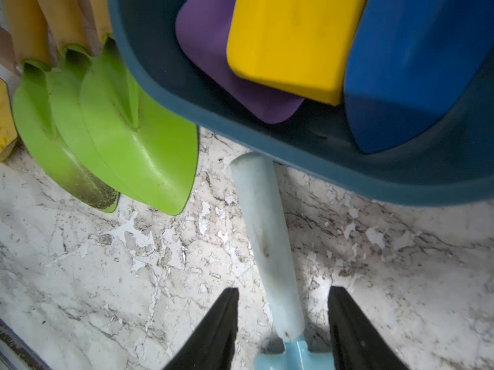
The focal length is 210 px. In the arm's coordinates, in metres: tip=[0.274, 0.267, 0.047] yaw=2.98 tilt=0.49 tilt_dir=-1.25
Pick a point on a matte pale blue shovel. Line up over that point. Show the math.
Matte pale blue shovel: at (267, 253)
Going straight down, the gripper lands at: (288, 279)
Offset right in the picture ≈ -0.010 m
Offset up in the picture ≈ 0.015 m
Picture right, in the arm's axes = (cos(yaw), sin(yaw)) = (cos(2.98), sin(2.98)) = (-0.987, 0.161)
Picture up, in the arm's axes = (-sin(yaw), cos(yaw)) = (-0.161, -0.987)
Move = offset right × picture right + offset up × picture up = -0.010 × (-0.987, 0.161) + 0.015 × (-0.161, -0.987) = (0.007, -0.016) m
New position = tip + move = (0.274, 0.267) + (0.007, -0.016) = (0.281, 0.251) m
Length of the move = √(0.007² + (-0.016)²) = 0.017 m
Lined up to begin with (within 0.02 m)? 0.017 < 0.02, so yes
